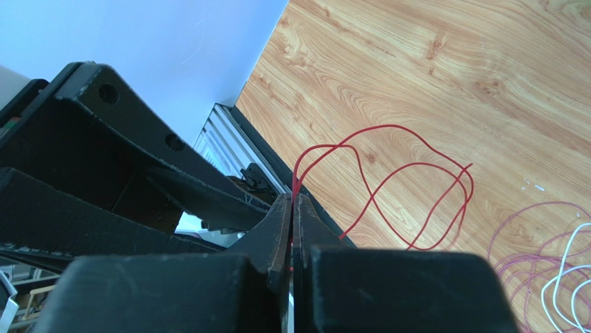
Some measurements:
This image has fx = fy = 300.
Operator: quick q: pixel column 485, row 75 under 20 cm from the cam?
Robot: No
Operator: I need to know which is nearer the camera, pixel column 386, row 194 or pixel column 560, row 254. Answer in a sentence.
Robot: Of pixel column 386, row 194 and pixel column 560, row 254, nearest the camera position is pixel column 560, row 254.
Operator: Checking: how far is pixel column 476, row 82 from my camera right now in centimetres? Answer in a sentence.
Robot: Measured from the camera, pixel column 476, row 82 is 36.0 cm away.
Operator: distance from pixel column 485, row 75 to pixel column 560, row 254 in centimetres? Answer in a sentence.
Robot: The straight-line distance between pixel column 485, row 75 and pixel column 560, row 254 is 20.8 cm.
Operator: Which is nearest the camera out of pixel column 284, row 30 and pixel column 347, row 103? Answer in a sentence.
Robot: Of pixel column 284, row 30 and pixel column 347, row 103, nearest the camera position is pixel column 347, row 103.
Operator: What's the range from the camera to pixel column 568, row 162 in centimetres? Answer in a sentence.
Robot: Looking through the camera, pixel column 568, row 162 is about 30.0 cm away.
